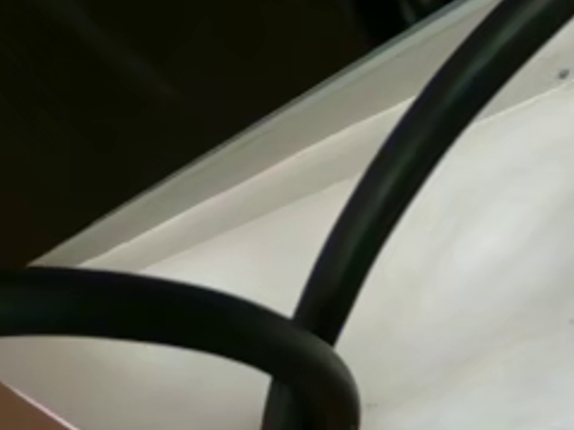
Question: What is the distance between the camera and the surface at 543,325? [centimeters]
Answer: 42.5cm

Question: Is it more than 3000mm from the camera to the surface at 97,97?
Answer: Nope

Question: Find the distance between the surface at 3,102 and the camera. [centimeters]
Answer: 98.3cm

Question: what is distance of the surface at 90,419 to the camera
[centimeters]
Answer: 91.4cm

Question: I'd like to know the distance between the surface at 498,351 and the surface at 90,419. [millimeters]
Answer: 604mm

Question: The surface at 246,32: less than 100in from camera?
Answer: Yep

